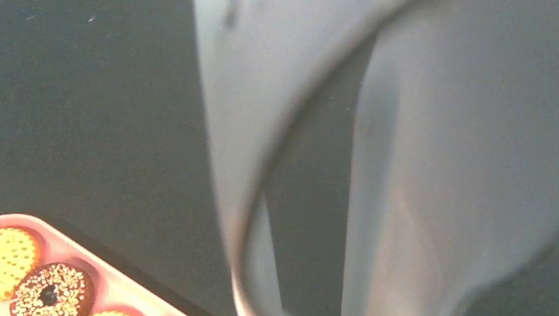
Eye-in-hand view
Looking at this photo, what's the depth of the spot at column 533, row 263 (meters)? 0.328 metres.
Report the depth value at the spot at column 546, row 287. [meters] 0.315 metres.
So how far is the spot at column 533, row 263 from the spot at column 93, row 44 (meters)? 0.439 metres.
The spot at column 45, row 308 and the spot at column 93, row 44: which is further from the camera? The spot at column 93, row 44.
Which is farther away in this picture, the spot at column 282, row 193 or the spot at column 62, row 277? The spot at column 282, row 193.
